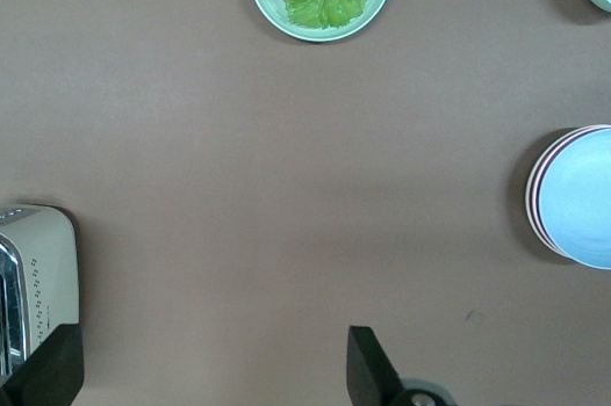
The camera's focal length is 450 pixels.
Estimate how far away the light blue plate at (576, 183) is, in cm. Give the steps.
Real size ≈ 16.6 cm
Edge pixels: (574, 142), (574, 259)
Size in the image = 259 − 142 = 117 px
Distance from the camera = focal length × real size / size in the image = 450 × 16.6 / 117 = 63.8 cm
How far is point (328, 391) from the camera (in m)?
0.708
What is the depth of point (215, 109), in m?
0.654
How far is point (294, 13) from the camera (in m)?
0.624
